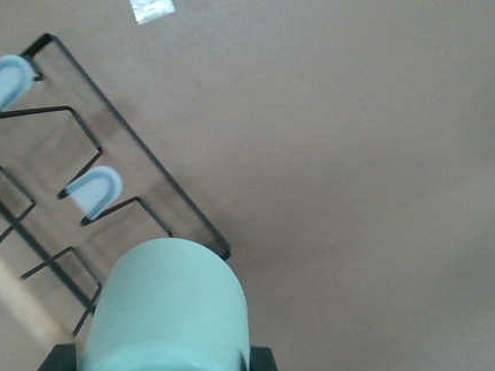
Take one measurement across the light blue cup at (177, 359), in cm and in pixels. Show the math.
Actual span ≈ 5.4 cm
Edges: (83, 359), (248, 359)
Span in the image = 248 - 83 = 165 px
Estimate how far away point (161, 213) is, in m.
0.37
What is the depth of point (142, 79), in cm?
35.0
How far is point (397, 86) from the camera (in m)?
0.34
